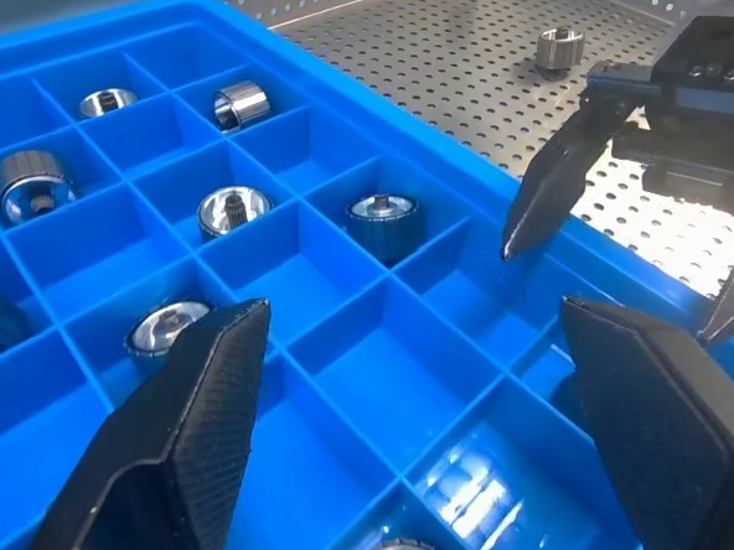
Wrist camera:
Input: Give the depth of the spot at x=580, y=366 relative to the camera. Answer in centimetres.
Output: Around 9.6 cm
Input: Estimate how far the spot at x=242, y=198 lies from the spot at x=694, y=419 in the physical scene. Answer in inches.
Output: Around 7.6 in
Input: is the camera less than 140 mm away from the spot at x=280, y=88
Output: No
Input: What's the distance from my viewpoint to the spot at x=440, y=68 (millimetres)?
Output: Around 387 mm
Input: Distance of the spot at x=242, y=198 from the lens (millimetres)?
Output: Around 221 mm
